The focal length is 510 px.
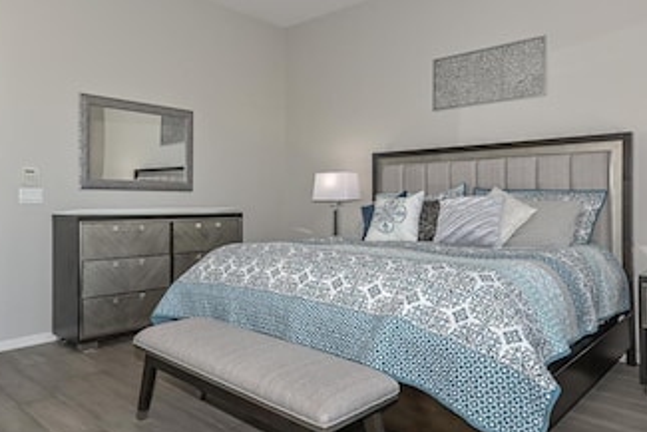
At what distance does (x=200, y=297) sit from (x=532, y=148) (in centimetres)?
262

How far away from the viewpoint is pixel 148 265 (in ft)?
12.7

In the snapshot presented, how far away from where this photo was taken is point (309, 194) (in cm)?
540

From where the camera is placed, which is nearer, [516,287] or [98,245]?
[516,287]

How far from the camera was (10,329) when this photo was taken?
138 inches

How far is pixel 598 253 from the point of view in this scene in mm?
3175

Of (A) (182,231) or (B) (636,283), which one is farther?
(A) (182,231)

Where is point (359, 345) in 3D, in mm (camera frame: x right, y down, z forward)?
(135, 520, 2090)

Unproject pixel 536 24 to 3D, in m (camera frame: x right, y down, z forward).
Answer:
(1.56, -1.43, 3.85)

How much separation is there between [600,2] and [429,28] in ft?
4.28

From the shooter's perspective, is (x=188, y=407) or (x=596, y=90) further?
(x=596, y=90)

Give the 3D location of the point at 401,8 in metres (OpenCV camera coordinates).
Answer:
(0.68, -1.89, 4.61)

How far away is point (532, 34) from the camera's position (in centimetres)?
388

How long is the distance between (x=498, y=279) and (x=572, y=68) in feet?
7.84

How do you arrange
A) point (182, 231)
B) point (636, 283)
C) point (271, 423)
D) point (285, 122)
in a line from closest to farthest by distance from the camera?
point (271, 423), point (636, 283), point (182, 231), point (285, 122)

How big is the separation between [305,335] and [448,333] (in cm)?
66

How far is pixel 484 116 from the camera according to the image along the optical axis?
4134mm

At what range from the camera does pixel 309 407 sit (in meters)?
1.61

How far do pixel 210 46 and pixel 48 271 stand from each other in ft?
8.37

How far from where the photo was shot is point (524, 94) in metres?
3.91

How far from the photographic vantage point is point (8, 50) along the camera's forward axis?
3437 millimetres

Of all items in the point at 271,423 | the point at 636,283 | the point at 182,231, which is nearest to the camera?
the point at 271,423

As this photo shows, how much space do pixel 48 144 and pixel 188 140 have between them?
1274 mm
